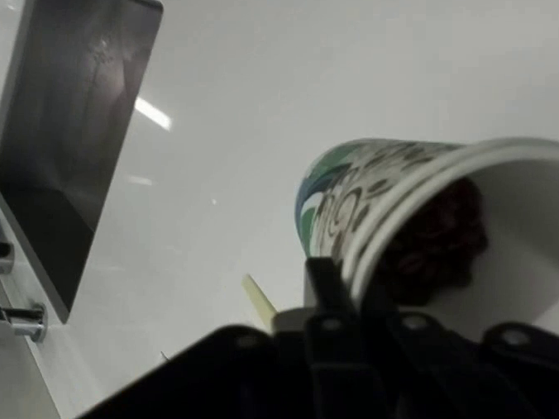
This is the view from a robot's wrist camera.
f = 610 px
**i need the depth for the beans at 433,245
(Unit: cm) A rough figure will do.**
around 21 cm

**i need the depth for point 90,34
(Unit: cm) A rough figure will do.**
around 87 cm

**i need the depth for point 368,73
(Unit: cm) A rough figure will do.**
around 43 cm

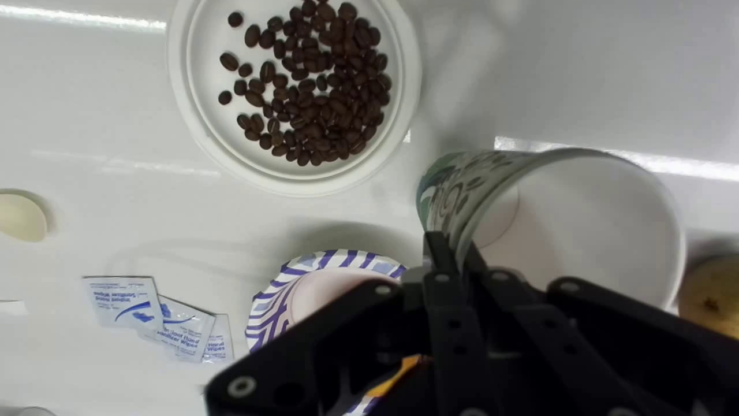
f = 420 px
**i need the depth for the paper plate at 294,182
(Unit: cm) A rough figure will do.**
around 29 cm

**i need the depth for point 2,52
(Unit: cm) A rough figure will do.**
around 27 cm

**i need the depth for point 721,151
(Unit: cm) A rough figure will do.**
around 27 cm

